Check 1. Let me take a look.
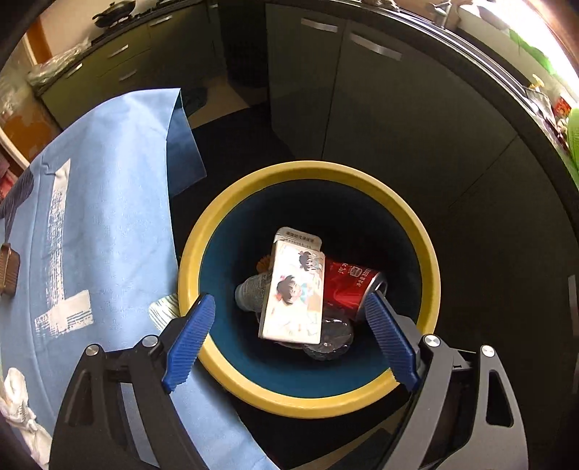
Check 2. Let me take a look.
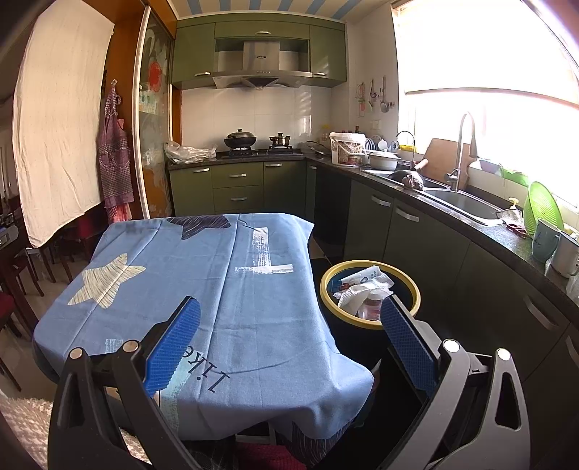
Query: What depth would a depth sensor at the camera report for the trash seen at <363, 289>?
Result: 44.7 centimetres.
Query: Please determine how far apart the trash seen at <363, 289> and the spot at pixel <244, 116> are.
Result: 224.1 centimetres.
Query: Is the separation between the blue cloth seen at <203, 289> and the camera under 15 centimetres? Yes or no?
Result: No.
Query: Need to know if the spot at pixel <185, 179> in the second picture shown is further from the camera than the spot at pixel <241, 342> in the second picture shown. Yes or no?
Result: Yes.
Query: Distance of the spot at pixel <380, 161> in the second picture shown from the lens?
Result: 123.0 centimetres.
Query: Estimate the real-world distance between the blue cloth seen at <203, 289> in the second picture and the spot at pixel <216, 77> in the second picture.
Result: 197.3 centimetres.
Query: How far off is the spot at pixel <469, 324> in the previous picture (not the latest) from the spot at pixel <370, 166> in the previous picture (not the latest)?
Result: 47.1 centimetres.
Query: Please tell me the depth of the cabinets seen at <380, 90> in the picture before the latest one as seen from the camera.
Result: 34.0 centimetres.
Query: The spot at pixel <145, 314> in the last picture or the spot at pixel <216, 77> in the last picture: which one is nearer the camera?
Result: The spot at pixel <145, 314> in the last picture.
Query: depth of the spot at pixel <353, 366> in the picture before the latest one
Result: 18.3 centimetres.
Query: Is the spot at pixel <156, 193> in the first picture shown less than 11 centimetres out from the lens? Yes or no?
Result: No.
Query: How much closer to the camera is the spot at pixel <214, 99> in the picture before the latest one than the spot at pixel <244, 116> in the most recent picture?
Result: 85.2 centimetres.
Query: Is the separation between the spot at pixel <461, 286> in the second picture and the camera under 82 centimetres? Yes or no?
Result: Yes.
